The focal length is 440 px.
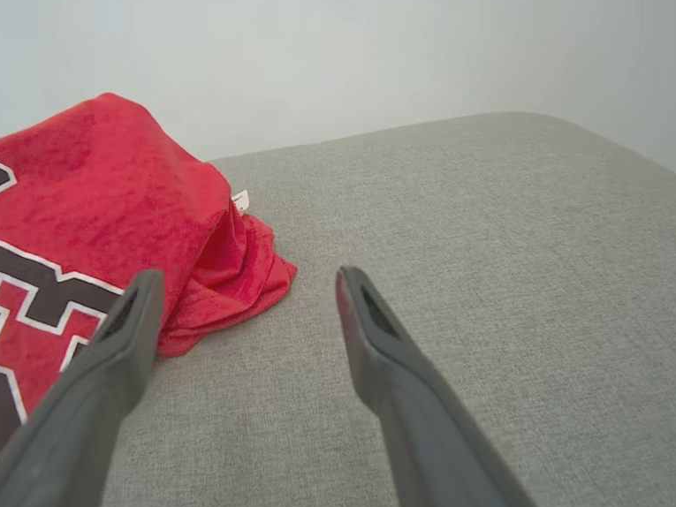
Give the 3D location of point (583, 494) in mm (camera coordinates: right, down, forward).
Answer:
(94, 93, 177)

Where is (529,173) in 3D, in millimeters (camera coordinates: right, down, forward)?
(150, -63, 375)

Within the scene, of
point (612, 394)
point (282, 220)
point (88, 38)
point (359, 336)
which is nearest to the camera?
point (359, 336)

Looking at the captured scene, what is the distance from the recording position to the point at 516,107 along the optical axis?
67.7 cm

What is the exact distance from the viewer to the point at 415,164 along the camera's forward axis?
39.7 cm

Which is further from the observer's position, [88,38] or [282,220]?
[88,38]

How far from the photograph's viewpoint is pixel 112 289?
0.616 feet

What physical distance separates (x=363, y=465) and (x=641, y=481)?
0.106 metres

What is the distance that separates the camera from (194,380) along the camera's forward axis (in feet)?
0.690

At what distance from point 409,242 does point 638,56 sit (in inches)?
23.14

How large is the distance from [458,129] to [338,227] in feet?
0.789

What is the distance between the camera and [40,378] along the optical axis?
0.521 ft

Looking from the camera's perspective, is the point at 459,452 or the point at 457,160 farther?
the point at 457,160

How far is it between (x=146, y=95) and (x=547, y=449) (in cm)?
58.8

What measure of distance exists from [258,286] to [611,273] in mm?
200

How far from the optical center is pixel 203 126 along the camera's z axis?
59.9cm

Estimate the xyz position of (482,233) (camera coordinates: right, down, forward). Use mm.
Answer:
(92, -13, 302)

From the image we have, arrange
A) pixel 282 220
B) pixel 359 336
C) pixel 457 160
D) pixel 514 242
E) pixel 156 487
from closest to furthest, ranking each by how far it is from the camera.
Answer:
pixel 359 336, pixel 156 487, pixel 514 242, pixel 282 220, pixel 457 160

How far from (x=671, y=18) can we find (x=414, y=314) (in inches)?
26.39

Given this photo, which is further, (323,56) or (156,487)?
(323,56)

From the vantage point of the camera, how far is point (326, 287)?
0.854ft

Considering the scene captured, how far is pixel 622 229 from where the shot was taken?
305 millimetres

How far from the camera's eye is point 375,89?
623mm
